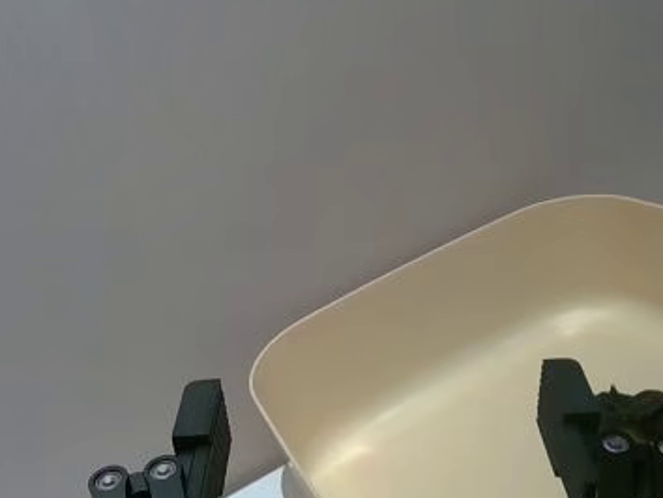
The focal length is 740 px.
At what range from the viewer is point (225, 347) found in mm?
393

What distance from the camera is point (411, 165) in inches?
16.40

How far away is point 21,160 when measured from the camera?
32.2 cm

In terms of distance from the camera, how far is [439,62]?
407 mm

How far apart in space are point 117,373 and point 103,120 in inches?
4.94

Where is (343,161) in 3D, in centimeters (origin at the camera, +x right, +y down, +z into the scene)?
(0.7, -4.7, 39.6)

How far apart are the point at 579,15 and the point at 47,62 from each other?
0.30m

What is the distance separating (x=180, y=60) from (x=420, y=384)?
0.714 ft

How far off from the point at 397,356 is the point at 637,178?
222 mm

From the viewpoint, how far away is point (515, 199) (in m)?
0.46

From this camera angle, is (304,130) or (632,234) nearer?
(304,130)

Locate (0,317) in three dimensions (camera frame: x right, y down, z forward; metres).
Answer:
(-0.150, 0.031, 0.336)

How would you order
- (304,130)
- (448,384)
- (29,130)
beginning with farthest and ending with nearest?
(448,384), (304,130), (29,130)

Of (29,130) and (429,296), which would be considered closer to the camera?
(29,130)

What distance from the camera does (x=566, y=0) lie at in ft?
1.43

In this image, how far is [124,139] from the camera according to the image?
0.34 meters

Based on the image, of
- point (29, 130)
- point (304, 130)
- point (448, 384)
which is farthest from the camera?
point (448, 384)

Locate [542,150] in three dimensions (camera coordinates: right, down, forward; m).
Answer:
(0.131, -0.061, 0.458)

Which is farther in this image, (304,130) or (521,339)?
(521,339)

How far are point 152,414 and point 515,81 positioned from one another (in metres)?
0.28

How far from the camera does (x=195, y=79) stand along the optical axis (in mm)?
348

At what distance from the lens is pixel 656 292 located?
417mm

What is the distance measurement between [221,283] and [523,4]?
23.3 centimetres
